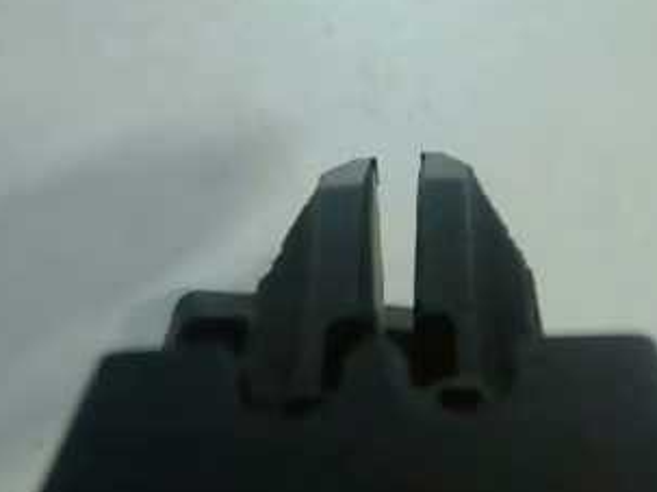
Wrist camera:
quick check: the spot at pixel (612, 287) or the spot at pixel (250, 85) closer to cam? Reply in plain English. The spot at pixel (250, 85) is closer to the camera.
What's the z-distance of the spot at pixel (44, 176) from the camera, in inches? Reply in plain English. 5.4 in from the camera.
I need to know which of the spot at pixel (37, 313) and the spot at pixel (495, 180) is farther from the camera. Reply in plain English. It would be the spot at pixel (495, 180).
